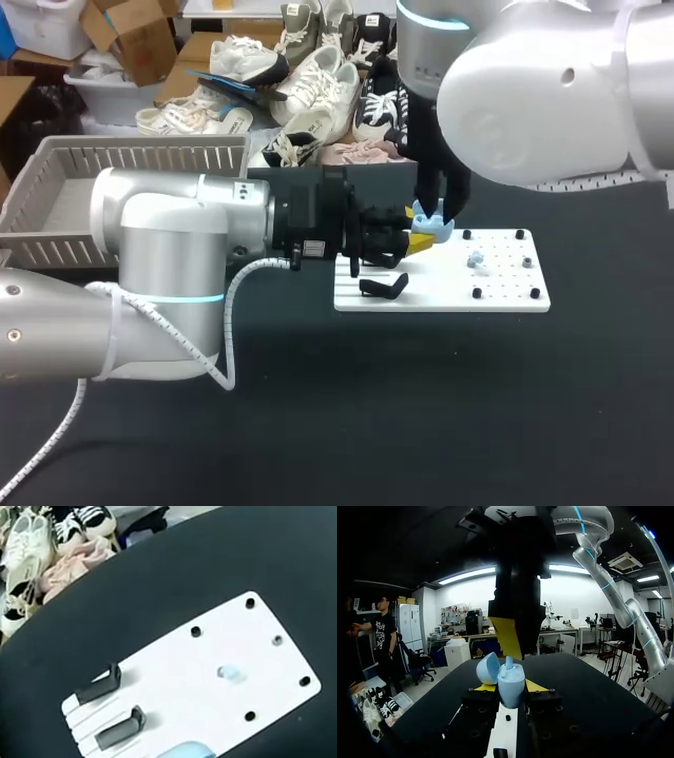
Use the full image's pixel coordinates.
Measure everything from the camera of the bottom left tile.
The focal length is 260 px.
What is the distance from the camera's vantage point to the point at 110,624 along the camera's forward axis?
0.360 meters

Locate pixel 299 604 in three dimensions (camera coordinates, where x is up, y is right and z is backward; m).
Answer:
(0.048, 0.177, -0.325)

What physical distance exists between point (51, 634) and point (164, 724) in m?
0.231

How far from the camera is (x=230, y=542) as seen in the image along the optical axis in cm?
38.9

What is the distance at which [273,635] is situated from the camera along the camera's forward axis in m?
0.303

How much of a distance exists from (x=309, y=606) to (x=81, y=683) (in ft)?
1.083

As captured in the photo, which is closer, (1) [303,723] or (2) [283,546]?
(1) [303,723]

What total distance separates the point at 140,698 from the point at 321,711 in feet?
0.732

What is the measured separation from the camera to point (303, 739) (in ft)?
0.822

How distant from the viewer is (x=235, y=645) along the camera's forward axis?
0.306 m

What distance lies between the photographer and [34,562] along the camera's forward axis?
0.731m

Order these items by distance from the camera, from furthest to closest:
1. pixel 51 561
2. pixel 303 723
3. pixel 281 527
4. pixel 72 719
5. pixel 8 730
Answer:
pixel 51 561
pixel 281 527
pixel 8 730
pixel 72 719
pixel 303 723

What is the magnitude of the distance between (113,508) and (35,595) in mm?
787

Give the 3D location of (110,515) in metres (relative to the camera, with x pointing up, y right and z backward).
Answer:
(0.412, -0.207, -0.808)

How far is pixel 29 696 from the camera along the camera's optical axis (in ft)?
1.123

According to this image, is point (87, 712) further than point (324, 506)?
No

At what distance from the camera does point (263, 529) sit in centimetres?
39.5
